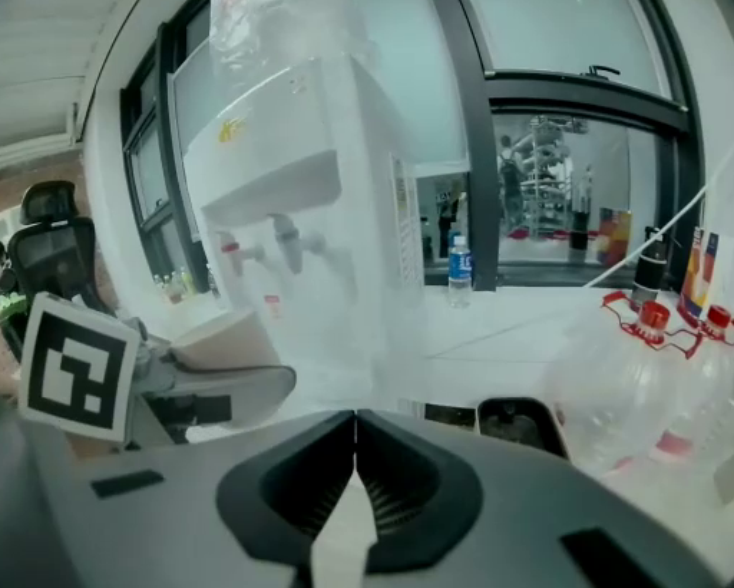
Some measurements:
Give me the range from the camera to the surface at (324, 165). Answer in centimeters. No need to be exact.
19

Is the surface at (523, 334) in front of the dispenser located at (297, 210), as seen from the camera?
no

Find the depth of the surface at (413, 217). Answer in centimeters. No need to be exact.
35

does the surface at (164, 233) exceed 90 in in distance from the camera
no

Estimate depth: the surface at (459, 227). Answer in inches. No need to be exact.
34

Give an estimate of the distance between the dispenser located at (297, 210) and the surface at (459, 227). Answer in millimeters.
816

